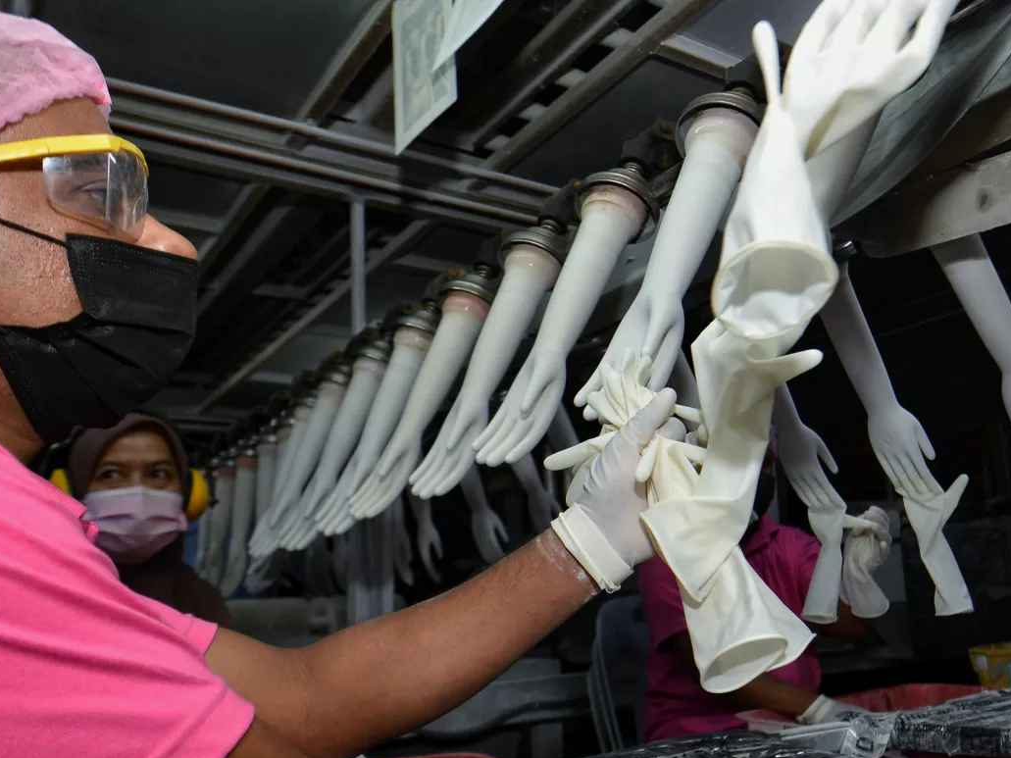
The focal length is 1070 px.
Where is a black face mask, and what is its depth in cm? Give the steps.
Pixel: (97, 335)
Edges: (15, 398), (189, 259)
Apparent size = sqrt((189 - 15)^2 + (398 - 259)^2) = 223 px
Physical size ≈ 13.4 cm
Distance = focal length * physical size / apparent size = 1070 * 13.4 / 223 = 64.3 cm
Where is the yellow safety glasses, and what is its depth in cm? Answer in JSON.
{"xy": [64, 178], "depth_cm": 62.5}
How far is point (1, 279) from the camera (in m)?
0.607
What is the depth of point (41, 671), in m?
0.455
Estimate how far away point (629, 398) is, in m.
0.717
